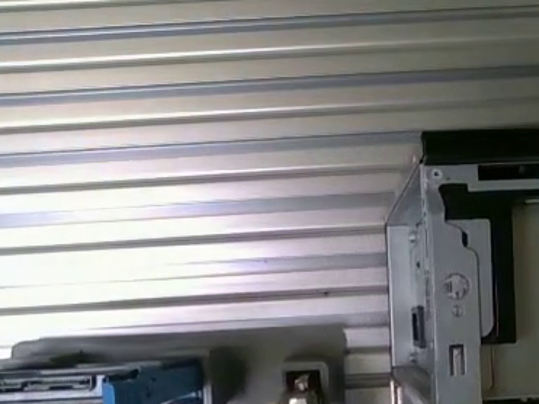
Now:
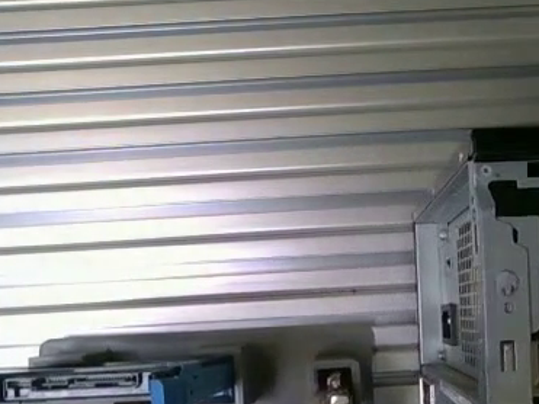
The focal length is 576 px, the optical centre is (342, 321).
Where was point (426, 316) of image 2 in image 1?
[397, 318]
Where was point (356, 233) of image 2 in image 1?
[328, 235]
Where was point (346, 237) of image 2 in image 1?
[318, 239]
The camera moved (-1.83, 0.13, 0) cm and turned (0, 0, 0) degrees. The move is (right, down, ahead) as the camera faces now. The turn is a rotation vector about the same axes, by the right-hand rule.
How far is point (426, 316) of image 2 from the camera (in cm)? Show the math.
Same point in image 1: (397, 318)
Lens distortion: small
Corrected for the turn = (397, 318) rotated by (0, 0, 0) degrees = (397, 318)
Disparity in x = 397 - 426 = -29 px
Pixels from centre = 397 - 342 = 55 px
Depth = (focal length · move right - pixels from centre · move ahead) / disparity = (576 · (-1.83) - 55 · 0) / (-29) = (-1054.08 - 0) / (-29) = -1054.08 / (-29) = 36.3 cm
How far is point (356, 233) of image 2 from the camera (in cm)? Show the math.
Same point in image 1: (328, 235)
Lens distortion: small
Corrected for the turn = (328, 235) rotated by (0, 0, 0) degrees = (328, 235)
Disparity in x = 328 - 356 = -28 px
Pixels from centre = 328 - 342 = -14 px
Depth = (focal length · move right - pixels from centre · move ahead) / disparity = (576 · (-1.83) - (-14) · 0) / (-28) = (-1054.08 - 0) / (-28) = -1054.08 / (-28) = 37.6 cm
